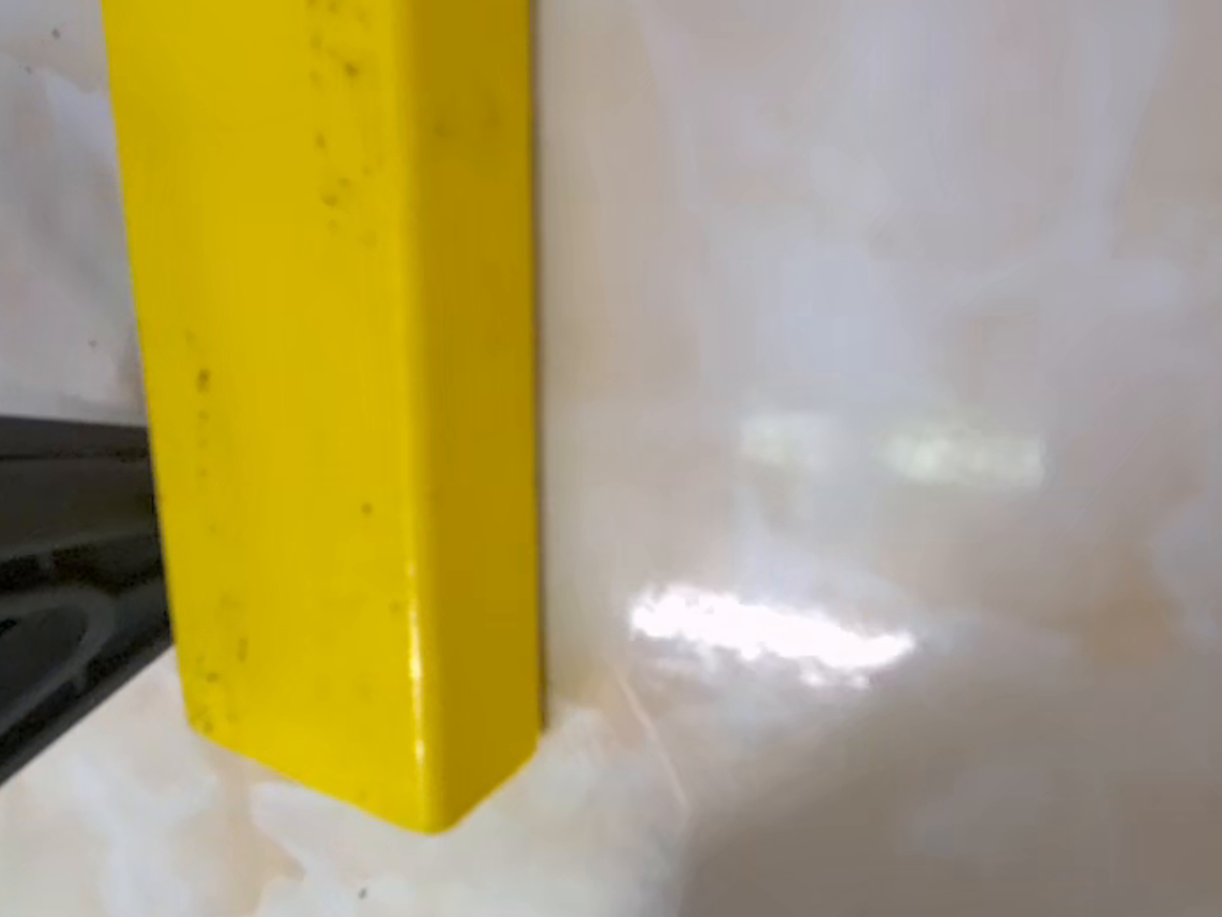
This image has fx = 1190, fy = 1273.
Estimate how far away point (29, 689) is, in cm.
10.2
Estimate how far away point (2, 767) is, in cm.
10.5
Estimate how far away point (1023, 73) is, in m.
0.068
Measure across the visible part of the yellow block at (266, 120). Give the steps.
Real size ≈ 3.0 cm
Edge pixels: (118, 136), (531, 92)
Size in the image = √((531 - 118)² + (136 - 92)²) = 415 px
